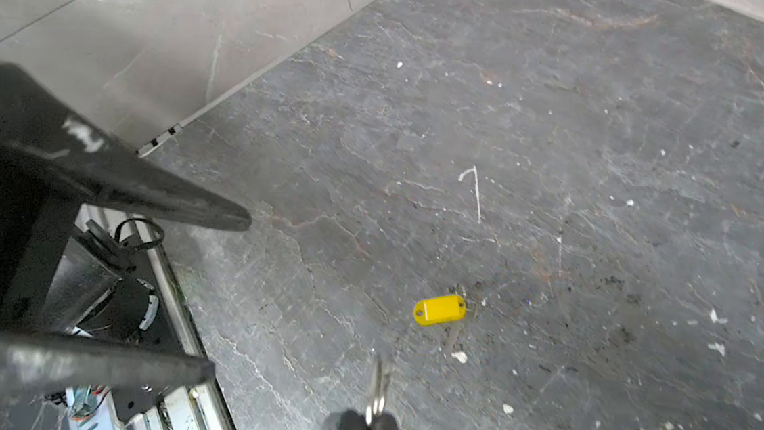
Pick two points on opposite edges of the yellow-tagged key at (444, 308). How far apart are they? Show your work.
True span ≈ 4.7 cm
Opposite edges: (414, 314), (465, 305)
Span in pixels = √((465 − 414)² + (314 − 305)²) = 52 px
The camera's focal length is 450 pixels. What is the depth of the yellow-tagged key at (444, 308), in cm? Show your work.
Depth = focal length × true span / span in pixels = 450 × 4.7 / 52 = 40.7 cm
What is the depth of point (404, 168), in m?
0.529
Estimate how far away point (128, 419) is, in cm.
42.5
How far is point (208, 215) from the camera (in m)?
0.140
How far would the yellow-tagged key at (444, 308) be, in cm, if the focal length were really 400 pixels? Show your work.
Depth = focal length × true span / span in pixels = 400 × 4.7 / 52 = 36.2 cm
